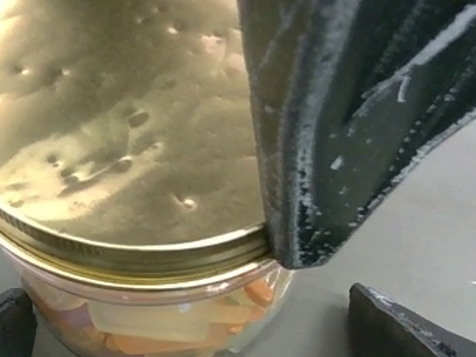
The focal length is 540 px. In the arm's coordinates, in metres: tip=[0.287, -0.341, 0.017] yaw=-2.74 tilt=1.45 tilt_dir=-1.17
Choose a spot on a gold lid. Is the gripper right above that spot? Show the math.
Gold lid: at (97, 113)
Spot straight below the gripper: (188, 301)
Gap right in the picture ~ -0.014 m
Gap up in the picture ~ 0.006 m
Picture right, in the arm's axes = (cos(yaw), sin(yaw)) = (cos(-2.74), sin(-2.74)) = (-0.920, -0.391)
Picture up, in the arm's axes = (-sin(yaw), cos(yaw)) = (0.391, -0.920)
Move = gap right * picture right + gap up * picture up = -0.014 * (-0.920, -0.391) + 0.006 * (0.391, -0.920) = (0.015, 0.000) m
Target = tip + move = (0.287, -0.341) + (0.015, 0.000) = (0.302, -0.341) m
Distance to move = sqrt(0.015**2 + 0.000**2) = 0.015 m
Lined up (within 0.02 m)? 0.015 < 0.02, so yes
